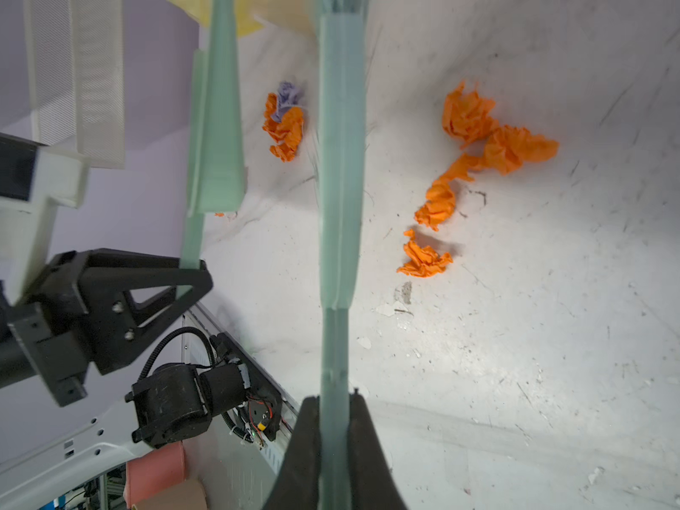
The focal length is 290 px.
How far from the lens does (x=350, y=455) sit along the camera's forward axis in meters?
0.07

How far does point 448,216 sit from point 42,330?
25.9 centimetres

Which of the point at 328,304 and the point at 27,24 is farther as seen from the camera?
the point at 27,24

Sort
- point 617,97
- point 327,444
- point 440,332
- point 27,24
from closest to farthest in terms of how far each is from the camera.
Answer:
point 327,444 < point 617,97 < point 440,332 < point 27,24

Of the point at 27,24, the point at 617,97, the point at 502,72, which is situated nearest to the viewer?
the point at 617,97

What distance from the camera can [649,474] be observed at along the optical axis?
0.16 meters

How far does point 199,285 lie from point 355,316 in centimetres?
14.8

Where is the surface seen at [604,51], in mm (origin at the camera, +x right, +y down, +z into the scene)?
(141, -102, 155)

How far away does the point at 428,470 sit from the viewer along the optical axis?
0.810ft

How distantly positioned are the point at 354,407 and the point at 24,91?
643 millimetres

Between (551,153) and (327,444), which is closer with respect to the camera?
(327,444)

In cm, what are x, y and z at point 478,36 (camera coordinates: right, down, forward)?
(9.5, -14.1, 19.6)

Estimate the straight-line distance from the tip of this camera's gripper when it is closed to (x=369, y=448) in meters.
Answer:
0.03

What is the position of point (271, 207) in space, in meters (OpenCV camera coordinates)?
(-0.095, -0.061, 0.388)

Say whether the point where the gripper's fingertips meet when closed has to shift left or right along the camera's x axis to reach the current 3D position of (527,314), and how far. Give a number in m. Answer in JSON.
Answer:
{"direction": "right", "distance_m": 0.124}

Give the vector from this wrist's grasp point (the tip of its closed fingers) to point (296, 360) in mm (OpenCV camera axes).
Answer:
(-53, 78, 274)

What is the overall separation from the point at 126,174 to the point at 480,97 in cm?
61.7

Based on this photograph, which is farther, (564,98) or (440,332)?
(440,332)

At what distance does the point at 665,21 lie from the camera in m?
0.14

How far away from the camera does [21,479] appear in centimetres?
29.6

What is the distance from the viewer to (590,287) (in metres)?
0.17

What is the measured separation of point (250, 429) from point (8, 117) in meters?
0.58

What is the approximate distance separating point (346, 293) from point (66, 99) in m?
0.60

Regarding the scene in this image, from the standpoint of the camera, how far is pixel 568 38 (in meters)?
0.17

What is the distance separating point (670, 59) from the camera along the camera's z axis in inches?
5.52

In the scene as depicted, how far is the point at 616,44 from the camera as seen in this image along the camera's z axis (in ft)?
0.50

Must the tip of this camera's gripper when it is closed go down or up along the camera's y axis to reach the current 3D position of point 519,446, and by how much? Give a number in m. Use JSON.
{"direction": "down", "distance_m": 0.071}
